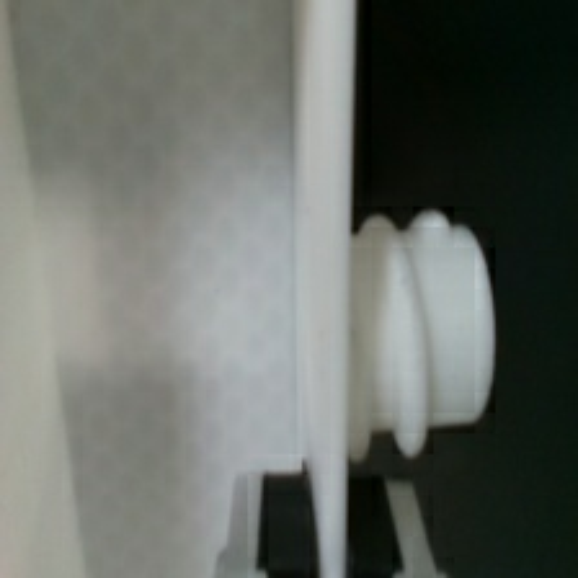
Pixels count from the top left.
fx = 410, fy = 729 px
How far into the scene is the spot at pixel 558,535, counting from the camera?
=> 157 millimetres.
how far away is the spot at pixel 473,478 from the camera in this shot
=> 149 millimetres.
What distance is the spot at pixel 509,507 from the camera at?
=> 153 millimetres.
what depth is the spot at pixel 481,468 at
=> 149 millimetres.
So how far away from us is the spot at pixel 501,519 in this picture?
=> 154 millimetres.
